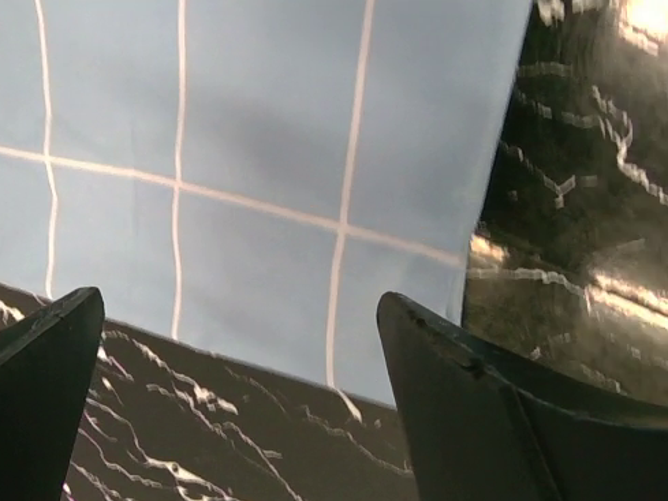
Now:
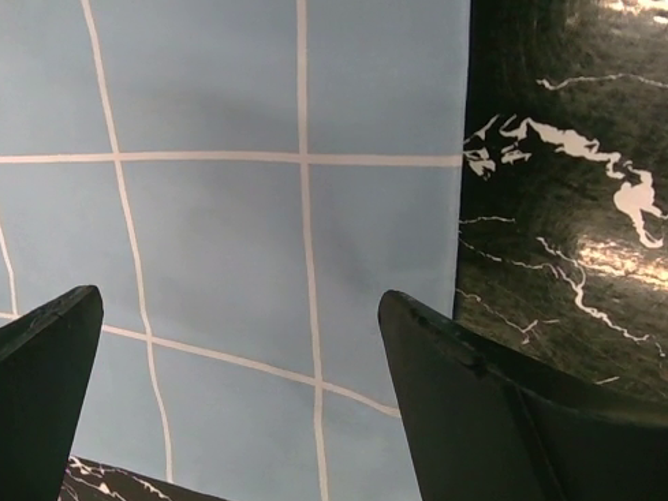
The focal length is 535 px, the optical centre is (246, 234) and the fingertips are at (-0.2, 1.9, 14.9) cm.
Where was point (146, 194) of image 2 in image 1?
[205, 27]
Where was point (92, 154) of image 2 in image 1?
out of view
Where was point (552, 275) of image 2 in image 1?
[599, 130]
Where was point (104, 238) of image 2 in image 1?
[152, 76]
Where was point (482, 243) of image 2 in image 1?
[535, 92]
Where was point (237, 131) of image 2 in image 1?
out of view
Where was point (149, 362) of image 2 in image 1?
[173, 210]
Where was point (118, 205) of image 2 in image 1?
[173, 41]
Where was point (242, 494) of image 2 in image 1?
[245, 351]
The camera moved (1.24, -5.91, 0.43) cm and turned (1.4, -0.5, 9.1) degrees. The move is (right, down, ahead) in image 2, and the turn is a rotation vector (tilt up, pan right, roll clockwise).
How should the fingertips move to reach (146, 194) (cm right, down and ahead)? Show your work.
Same point in image 1: (205, 27)
Lens distortion: small
With the camera's turn undone = (205, 27) rotated by (-1.4, 0.5, -9.1) degrees = (179, 51)
Disparity in y = 51 - 194 = -143 px
Pixels from centre = 51 - 234 = -183 px
Depth = (focal length * move down - pixels from centre * move ahead) / disparity = (535 * (-5.91) - (-183) * 0.43) / (-143) = (-3161.85 - (-78.69)) / (-143) = -3083.16 / (-143) = 21.6 cm
Right of the camera = (x - centre x) * depth / focal length = (146 - 246) * 21.6 / 535 = -4.0 cm
Down from the camera = (y - centre y) * depth / focal length = (194 - 234) * 21.6 / 535 = -1.6 cm
Offset = (right, down, depth) - fingertips = (-4.0, -1.6, 21.6) - (-0.2, 1.9, 14.9) = (-3.8, -3.5, 6.7) cm
Between the fingers? no
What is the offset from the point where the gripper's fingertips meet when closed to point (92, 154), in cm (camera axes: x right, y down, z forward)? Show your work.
Same point in image 1: out of view, so can't triangulate
Estimated depth ~ 21.7 cm
Right of the camera = (x - centre x) * depth / focal length = (92 - 246) * 21.7 / 535 = -6.2 cm
Down from the camera = (y - centre y) * depth / focal length = (154 - 234) * 21.7 / 535 = -3.2 cm
Offset = (right, down, depth) - fingertips = (-6.2, -3.2, 21.7) - (-0.2, 1.9, 14.9) = (-6.0, -5.1, 6.8) cm
Between the fingers? no
